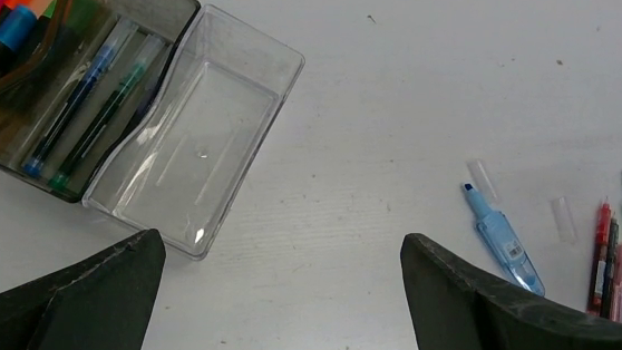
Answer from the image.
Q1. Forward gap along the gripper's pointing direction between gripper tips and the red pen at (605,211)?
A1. The red pen at (605,211) is 0.168 m ahead.

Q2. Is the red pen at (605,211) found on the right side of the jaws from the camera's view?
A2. Yes

